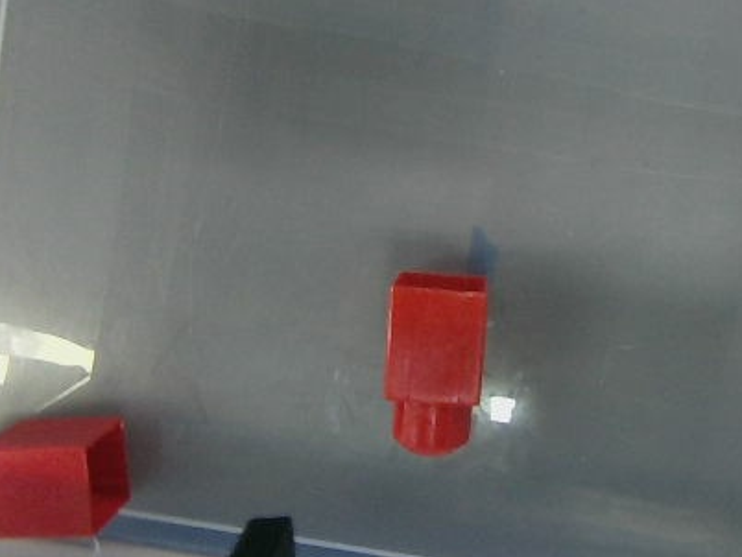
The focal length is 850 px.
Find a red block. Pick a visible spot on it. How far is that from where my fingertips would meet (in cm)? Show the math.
Where the fingertips would meet: at (558, 527), depth ≈ 16.0 cm
Red block: at (50, 476), depth ≈ 27.3 cm
Ahead = object depth − fingertip depth = 27.3 − 16.0 = 11.3 cm
Right of the fingertips ≈ -15.4 cm
Down from the fingertips ≈ 2.5 cm
Straight-line distance = √(ahead² + right² + down²) = √(11.3² + (-15.4)² + 2.5²) = 19.3 cm
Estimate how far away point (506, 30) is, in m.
0.296
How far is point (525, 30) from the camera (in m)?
0.297
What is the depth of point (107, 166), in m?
0.298
